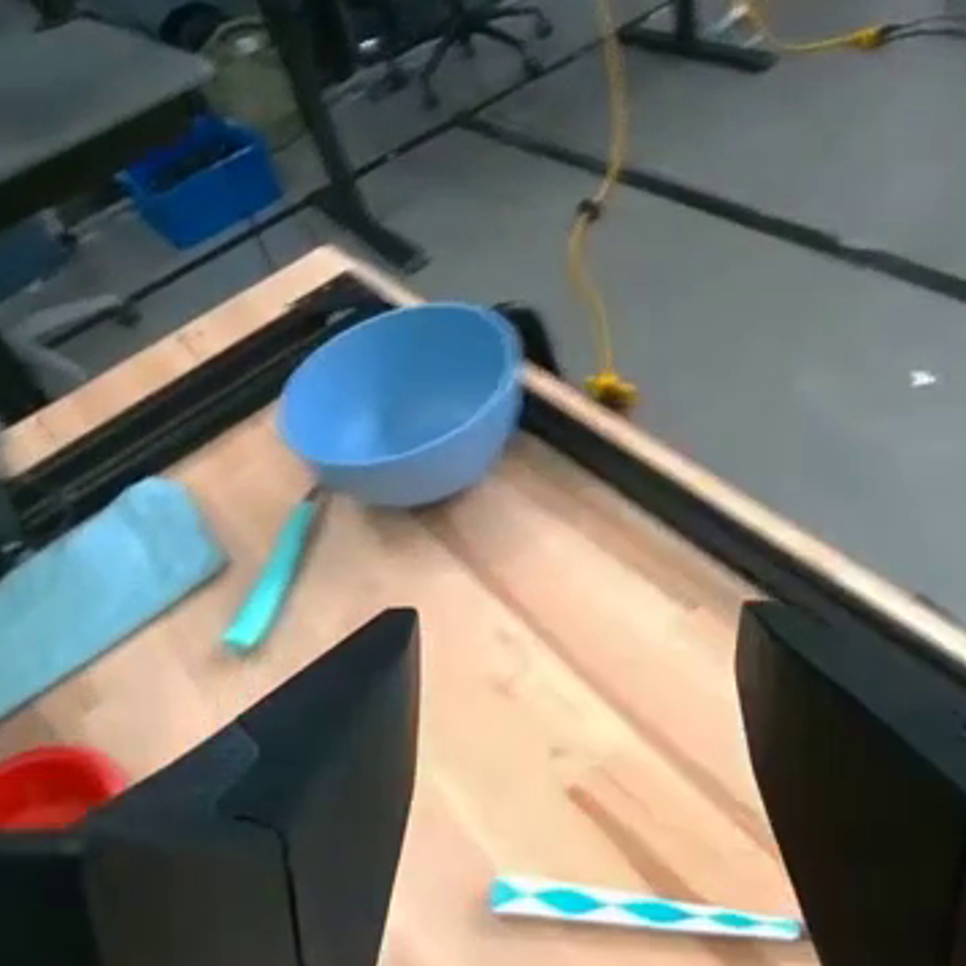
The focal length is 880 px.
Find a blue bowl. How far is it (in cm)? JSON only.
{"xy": [401, 393], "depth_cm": 59.9}
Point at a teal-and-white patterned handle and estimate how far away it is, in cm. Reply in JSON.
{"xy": [520, 894], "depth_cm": 36.2}
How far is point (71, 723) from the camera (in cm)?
50.2
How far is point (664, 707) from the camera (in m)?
0.41
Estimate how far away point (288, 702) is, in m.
0.08
